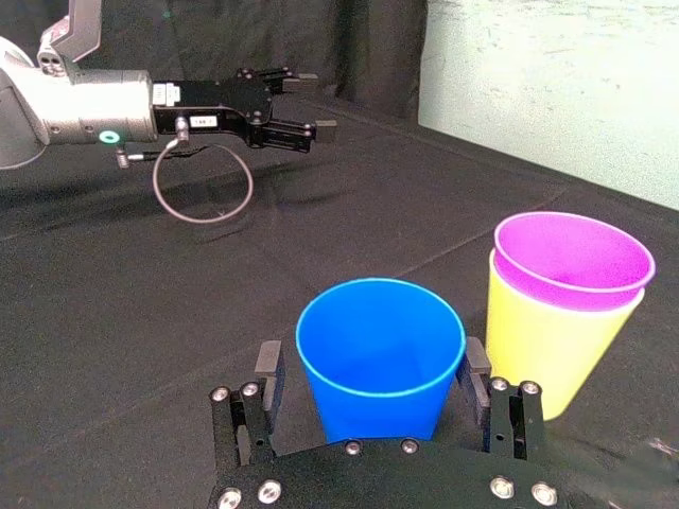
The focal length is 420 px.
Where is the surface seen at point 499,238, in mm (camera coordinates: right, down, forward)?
(71, -11, 190)

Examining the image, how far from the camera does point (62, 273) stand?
1.113ft

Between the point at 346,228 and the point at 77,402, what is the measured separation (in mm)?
243

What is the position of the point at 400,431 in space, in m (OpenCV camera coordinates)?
(0.020, 0.060, 0.147)

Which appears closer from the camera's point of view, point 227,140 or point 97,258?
point 97,258

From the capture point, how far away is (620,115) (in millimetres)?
649

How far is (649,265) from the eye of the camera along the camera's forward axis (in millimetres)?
165

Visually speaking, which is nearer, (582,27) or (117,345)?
(117,345)

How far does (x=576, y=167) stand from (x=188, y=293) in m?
0.70

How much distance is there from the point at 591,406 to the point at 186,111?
1.135 ft

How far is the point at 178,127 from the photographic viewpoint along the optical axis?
1.086ft

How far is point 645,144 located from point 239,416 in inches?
28.76

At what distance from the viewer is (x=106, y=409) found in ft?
0.75

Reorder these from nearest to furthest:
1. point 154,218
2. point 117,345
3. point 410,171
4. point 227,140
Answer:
point 117,345 < point 154,218 < point 410,171 < point 227,140

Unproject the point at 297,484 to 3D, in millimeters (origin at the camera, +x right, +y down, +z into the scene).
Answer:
(-13, 61, 113)

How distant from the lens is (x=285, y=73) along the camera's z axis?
399 millimetres

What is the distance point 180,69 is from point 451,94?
55.9cm

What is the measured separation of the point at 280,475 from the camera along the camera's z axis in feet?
0.38

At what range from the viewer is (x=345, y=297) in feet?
0.61

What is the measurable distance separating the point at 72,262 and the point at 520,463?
37.0 centimetres

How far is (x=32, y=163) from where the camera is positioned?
1.803 ft

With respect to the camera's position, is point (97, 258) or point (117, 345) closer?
point (117, 345)

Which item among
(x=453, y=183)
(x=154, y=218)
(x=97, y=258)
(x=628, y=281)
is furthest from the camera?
(x=453, y=183)
